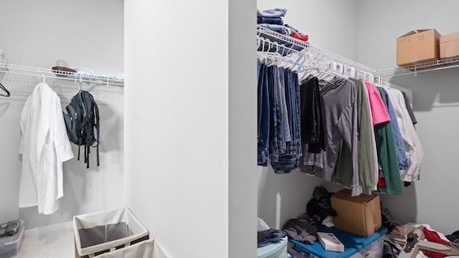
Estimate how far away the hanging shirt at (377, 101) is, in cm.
160.4
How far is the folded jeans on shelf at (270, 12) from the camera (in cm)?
129.6
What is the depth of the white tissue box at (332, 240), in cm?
163.9
